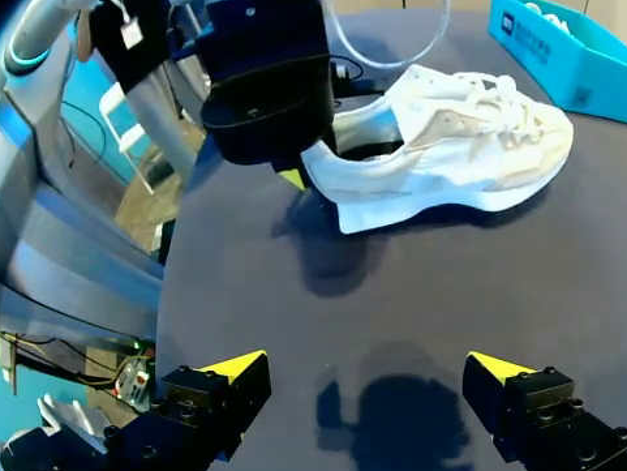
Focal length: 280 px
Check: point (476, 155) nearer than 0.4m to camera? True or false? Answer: True.
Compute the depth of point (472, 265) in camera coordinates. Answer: 0.237m.
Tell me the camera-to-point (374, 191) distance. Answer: 0.230m.
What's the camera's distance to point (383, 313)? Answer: 0.243m.
